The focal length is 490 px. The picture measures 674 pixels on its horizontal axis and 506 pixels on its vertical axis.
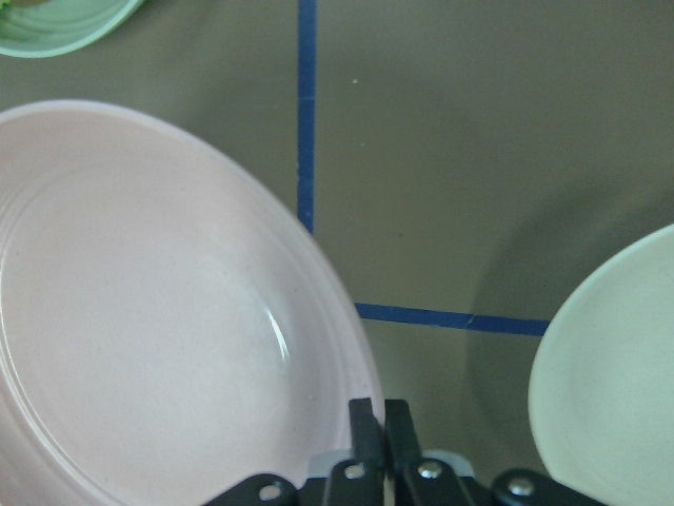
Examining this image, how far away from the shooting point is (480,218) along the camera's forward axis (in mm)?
269

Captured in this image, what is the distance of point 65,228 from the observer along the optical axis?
188 mm

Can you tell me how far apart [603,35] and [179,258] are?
0.724 ft

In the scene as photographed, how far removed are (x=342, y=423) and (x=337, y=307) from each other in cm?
4.5

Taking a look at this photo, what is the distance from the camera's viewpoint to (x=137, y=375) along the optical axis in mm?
203

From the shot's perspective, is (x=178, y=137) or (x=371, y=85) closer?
(x=178, y=137)

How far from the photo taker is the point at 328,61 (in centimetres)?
26.4

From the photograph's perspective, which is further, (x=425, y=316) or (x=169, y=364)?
(x=425, y=316)

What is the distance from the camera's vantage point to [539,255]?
0.873ft

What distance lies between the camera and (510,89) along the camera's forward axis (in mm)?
248

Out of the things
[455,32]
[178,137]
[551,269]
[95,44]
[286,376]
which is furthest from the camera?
[95,44]

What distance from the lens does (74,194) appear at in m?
0.180

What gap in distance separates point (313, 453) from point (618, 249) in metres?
0.188

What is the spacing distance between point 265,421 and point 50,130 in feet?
0.428

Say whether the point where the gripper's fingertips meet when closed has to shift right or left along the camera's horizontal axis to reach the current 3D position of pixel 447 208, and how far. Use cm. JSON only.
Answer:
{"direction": "right", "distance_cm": 4.7}

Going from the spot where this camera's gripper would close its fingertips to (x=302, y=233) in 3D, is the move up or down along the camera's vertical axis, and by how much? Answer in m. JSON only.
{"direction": "up", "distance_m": 0.065}

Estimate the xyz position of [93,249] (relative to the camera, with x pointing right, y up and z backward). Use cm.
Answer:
(-9.5, 0.2, -18.8)

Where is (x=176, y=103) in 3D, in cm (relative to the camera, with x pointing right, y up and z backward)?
(-9.6, 8.9, -28.7)

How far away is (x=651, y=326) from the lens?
0.258 metres

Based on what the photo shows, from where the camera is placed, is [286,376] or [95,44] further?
[95,44]

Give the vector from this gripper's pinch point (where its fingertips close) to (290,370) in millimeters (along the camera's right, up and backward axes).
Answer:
(-31, 13, -27)

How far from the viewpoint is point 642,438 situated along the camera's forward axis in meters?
0.275

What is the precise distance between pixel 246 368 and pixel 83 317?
7.2cm

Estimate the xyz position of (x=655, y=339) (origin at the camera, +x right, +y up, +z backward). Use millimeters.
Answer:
(169, -45, -260)

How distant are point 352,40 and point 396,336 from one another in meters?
0.171

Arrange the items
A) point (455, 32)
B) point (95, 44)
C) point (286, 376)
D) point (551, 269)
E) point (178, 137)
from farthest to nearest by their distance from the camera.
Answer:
point (95, 44), point (551, 269), point (455, 32), point (286, 376), point (178, 137)

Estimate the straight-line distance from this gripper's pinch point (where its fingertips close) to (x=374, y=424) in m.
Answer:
0.024
